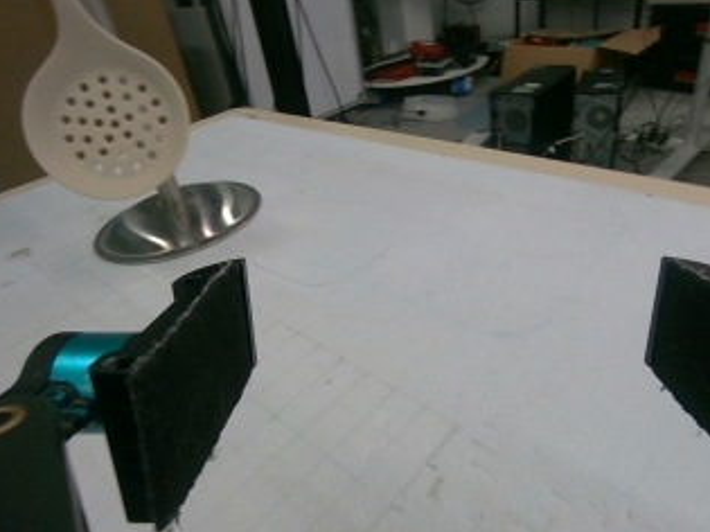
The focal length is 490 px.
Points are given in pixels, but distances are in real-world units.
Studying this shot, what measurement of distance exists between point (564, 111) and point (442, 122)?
0.937 m

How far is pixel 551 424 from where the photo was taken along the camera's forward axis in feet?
0.699

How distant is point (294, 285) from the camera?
0.343 meters

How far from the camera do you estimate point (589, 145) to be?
1.649 meters

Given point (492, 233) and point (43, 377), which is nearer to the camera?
point (43, 377)

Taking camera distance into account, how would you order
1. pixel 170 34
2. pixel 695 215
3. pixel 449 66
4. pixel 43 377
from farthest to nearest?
pixel 449 66, pixel 170 34, pixel 695 215, pixel 43 377

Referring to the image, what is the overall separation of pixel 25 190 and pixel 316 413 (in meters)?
0.593

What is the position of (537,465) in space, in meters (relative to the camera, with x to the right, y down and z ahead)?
(0.076, 0.084, 0.199)

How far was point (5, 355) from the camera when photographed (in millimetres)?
336

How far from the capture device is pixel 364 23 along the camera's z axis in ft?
10.594

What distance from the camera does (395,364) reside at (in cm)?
26.3

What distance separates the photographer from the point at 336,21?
8.150 feet

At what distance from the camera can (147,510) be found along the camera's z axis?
0.223 feet

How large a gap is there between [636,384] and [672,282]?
0.167 meters

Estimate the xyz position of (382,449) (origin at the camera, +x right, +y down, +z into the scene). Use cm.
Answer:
(1.3, 8.3, 22.1)

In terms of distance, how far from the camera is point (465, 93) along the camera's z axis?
2977 mm

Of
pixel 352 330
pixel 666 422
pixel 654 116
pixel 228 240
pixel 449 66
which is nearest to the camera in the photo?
pixel 666 422

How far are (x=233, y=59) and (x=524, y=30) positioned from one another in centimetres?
240.6

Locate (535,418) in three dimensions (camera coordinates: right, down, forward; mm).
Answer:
(83, 70, 218)

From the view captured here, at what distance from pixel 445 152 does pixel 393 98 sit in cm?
274.6

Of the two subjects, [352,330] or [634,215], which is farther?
[634,215]

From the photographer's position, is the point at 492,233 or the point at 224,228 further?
the point at 224,228

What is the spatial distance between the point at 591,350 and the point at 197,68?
94.26 inches
